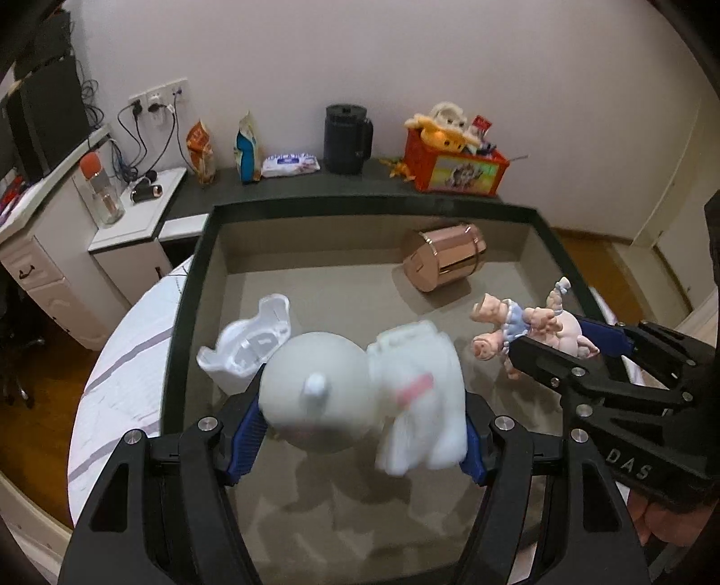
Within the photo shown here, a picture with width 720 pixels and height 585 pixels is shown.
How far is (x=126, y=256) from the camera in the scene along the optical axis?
0.64 metres

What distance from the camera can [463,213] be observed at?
20.7 centimetres

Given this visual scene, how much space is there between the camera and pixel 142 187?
673 millimetres

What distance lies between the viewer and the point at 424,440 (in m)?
0.06

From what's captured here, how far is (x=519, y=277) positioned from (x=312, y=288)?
18.9 centimetres

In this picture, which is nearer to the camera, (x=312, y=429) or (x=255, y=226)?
(x=312, y=429)

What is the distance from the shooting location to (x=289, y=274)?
0.683ft

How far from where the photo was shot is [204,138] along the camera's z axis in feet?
2.33

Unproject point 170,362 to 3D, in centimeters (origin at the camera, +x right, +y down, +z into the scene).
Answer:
(-8.6, 3.1, 10.7)

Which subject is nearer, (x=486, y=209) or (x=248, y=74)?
(x=486, y=209)

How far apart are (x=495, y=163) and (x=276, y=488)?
991 mm

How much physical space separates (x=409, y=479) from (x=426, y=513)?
25mm

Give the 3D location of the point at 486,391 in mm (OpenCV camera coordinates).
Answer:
(90, 64, 164)

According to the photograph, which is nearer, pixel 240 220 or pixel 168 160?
pixel 240 220

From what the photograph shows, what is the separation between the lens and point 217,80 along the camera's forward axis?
0.60 meters

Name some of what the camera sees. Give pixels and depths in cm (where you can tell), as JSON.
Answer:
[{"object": "white container", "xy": [245, 347], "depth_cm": 11.8}, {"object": "black jug", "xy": [347, 140], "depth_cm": 74.9}, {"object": "white desk", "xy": [41, 252]}, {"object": "copper tin", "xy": [443, 263], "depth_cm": 18.0}, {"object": "orange toy crate", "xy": [455, 167], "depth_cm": 77.4}, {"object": "dark-rimmed tray", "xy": [189, 288], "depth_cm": 13.4}]

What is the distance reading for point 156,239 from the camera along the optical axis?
644mm

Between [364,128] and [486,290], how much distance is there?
704mm
